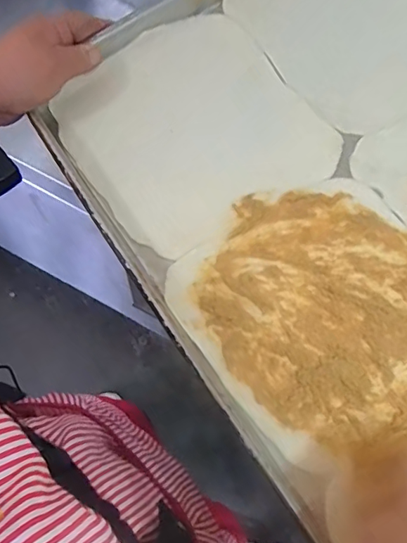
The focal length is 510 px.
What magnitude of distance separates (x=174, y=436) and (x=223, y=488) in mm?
173

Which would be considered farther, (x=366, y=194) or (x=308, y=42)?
(x=308, y=42)

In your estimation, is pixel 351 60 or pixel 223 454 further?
pixel 223 454

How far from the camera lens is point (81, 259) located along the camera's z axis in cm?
113.9

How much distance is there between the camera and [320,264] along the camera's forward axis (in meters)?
0.413

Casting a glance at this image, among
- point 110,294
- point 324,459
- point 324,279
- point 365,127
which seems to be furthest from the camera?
point 110,294

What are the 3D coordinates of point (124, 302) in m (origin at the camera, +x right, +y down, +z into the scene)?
(-0.195, 0.079, 1.241)

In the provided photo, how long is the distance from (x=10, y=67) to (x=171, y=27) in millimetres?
154

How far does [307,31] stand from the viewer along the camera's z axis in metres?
0.483

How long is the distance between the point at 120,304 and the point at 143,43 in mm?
839

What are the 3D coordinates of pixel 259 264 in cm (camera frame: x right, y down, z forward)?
(4.3, -0.4, 40.9)

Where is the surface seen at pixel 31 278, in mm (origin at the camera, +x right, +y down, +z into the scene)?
(-450, 21, 1309)

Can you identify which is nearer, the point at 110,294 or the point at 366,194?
the point at 366,194

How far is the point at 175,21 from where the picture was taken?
47.2 centimetres

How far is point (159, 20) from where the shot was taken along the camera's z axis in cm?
46.8

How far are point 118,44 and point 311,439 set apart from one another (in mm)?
365

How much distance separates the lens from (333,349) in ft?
1.287

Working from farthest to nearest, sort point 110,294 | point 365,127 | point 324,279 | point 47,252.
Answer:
point 110,294
point 47,252
point 365,127
point 324,279

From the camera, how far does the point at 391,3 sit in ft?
1.629

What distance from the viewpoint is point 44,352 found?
4.514ft

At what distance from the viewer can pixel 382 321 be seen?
15.79 inches

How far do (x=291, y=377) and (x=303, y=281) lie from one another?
7.6 cm

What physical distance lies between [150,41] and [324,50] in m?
0.154
